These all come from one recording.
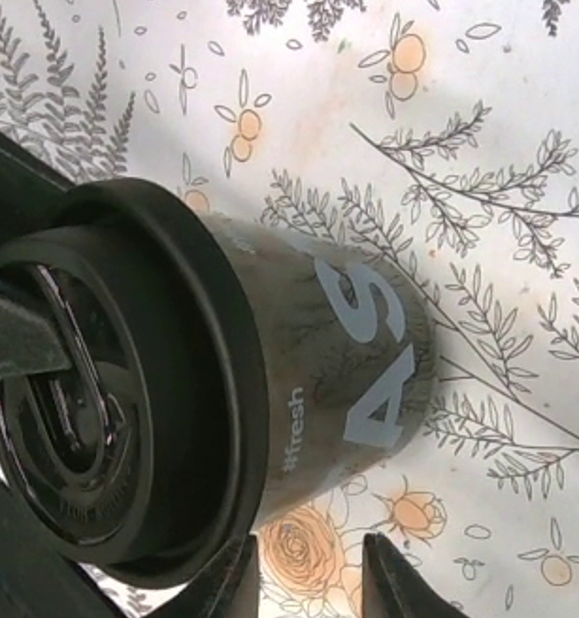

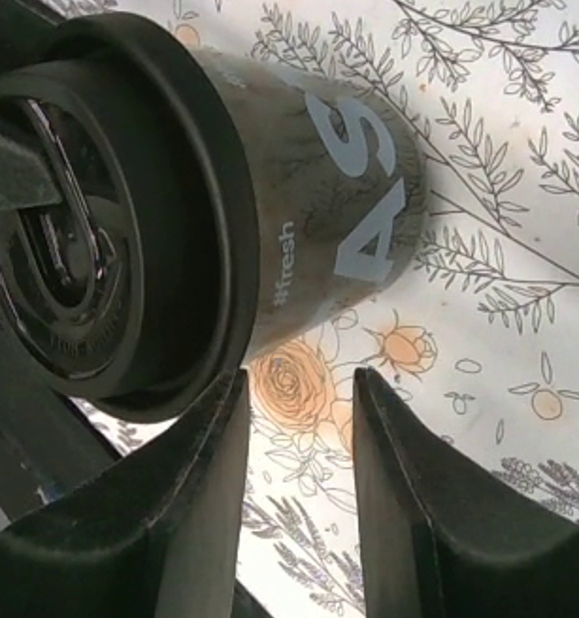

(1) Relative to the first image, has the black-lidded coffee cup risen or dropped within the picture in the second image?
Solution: risen
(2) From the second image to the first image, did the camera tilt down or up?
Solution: up
